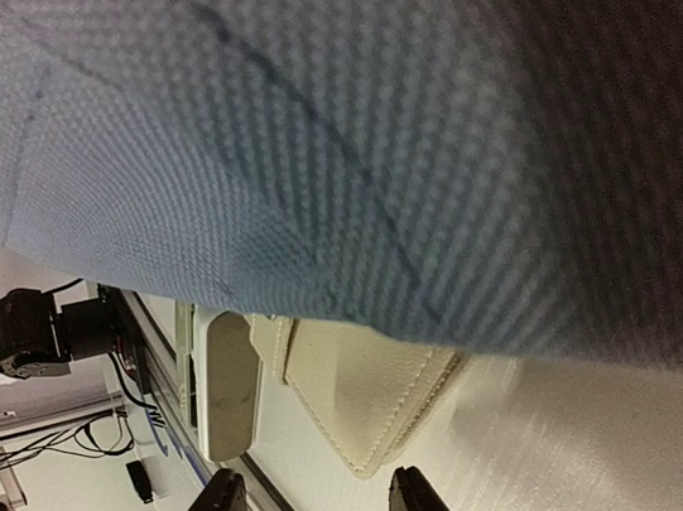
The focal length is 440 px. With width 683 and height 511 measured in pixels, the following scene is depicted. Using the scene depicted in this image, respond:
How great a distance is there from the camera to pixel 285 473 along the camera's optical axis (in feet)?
0.63

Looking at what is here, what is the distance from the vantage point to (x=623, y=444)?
67 millimetres

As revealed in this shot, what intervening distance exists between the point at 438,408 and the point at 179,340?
13.1 cm

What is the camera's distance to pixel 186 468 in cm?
32.0

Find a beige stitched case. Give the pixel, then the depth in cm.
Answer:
(361, 386), 11.4 cm

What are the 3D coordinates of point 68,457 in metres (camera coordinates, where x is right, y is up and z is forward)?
(-0.598, -0.445, 0.756)

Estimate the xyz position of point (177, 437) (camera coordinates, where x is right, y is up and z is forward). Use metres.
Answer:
(-0.137, -0.153, 0.326)

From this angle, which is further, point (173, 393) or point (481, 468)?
point (173, 393)

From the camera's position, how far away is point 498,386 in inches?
3.57

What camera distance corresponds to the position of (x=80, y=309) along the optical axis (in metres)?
0.40

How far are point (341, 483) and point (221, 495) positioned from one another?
0.09 m

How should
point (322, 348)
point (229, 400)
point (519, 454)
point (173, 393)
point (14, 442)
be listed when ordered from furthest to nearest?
point (14, 442) > point (173, 393) > point (229, 400) > point (322, 348) > point (519, 454)

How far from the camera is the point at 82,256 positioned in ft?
0.28

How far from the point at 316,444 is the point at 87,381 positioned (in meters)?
0.63

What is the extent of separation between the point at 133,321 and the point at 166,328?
0.09 m

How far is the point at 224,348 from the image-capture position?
6.71 inches

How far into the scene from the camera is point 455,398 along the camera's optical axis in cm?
10.2

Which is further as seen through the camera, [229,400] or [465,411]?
[229,400]
